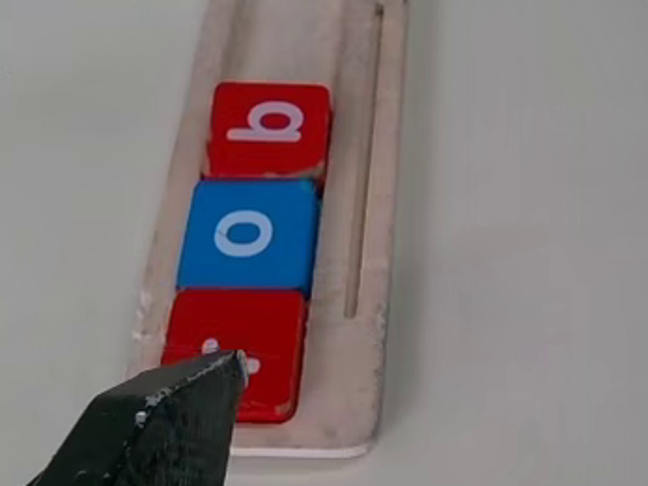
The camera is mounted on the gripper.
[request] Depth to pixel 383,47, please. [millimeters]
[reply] 224 mm
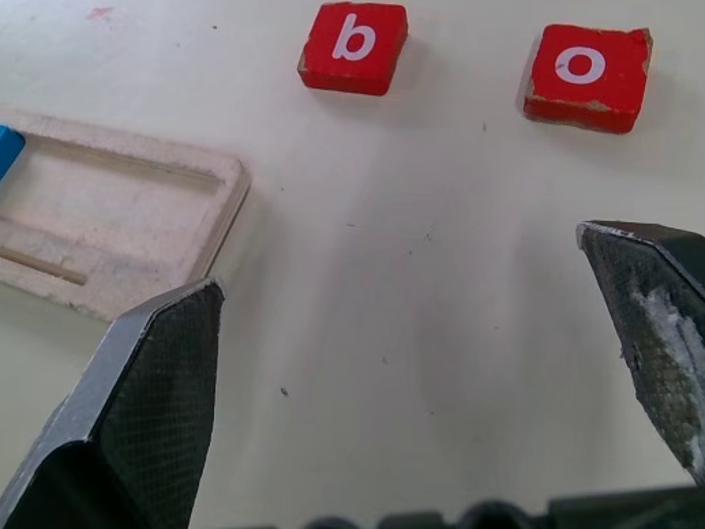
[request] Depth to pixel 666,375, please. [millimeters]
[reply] 79 mm
